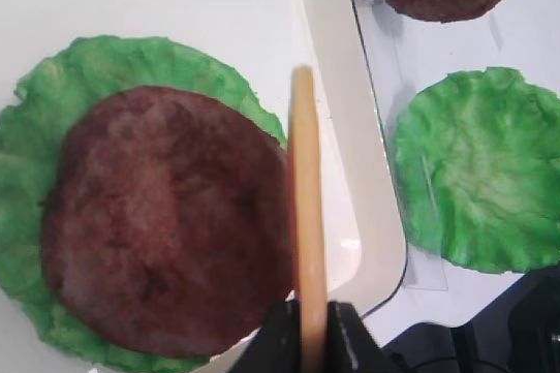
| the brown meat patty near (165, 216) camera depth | 16cm |
